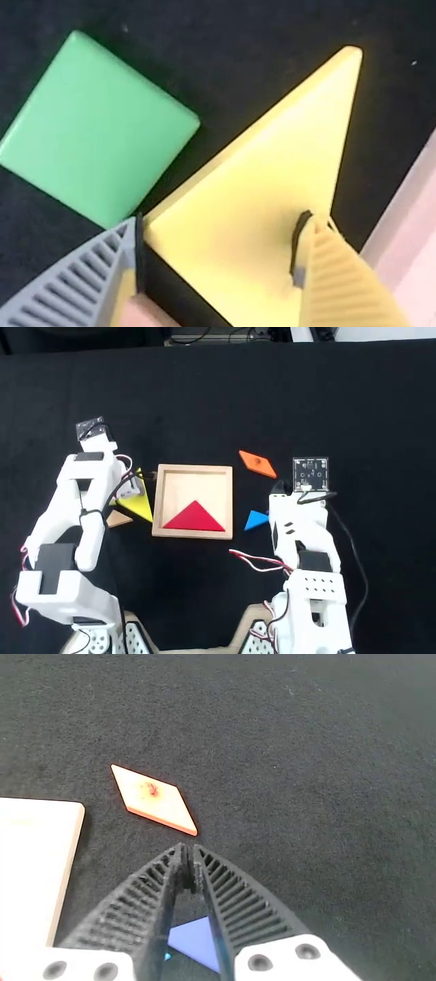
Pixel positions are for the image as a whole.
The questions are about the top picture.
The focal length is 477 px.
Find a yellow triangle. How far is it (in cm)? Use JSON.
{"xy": [262, 218], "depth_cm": 11.8}
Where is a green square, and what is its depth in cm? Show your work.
Location: (98, 128)
Opposite edges: (31, 91), (159, 177)
Span in pixels = √((159 - 31)² + (177 - 91)²) = 154 px
Actual span ≈ 3.5 cm
Depth = focal length × actual span / span in pixels = 477 × 3.5 / 154 = 10.8 cm
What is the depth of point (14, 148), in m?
0.11
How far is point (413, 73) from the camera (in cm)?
10.9
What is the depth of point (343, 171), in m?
0.12
